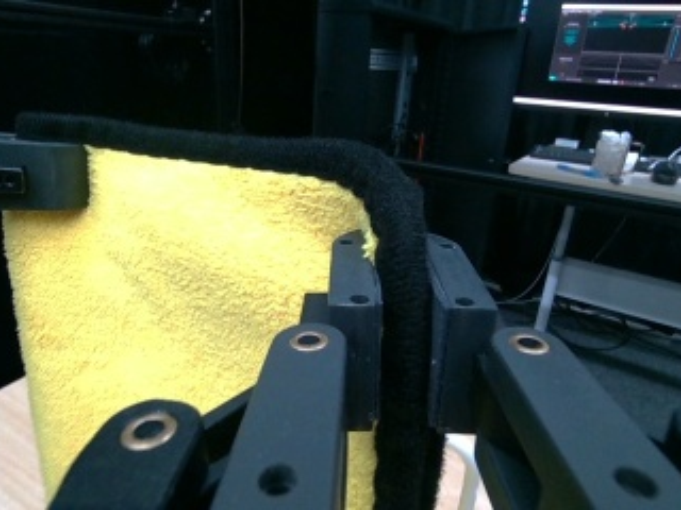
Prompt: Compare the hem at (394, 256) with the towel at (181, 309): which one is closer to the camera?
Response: The hem

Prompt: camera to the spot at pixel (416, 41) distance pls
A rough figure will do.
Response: Around 76 in

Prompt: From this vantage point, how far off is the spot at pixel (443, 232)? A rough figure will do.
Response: Around 76 in

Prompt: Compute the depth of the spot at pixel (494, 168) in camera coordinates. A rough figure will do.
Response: Around 59 in

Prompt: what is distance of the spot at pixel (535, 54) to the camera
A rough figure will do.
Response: Around 56 in

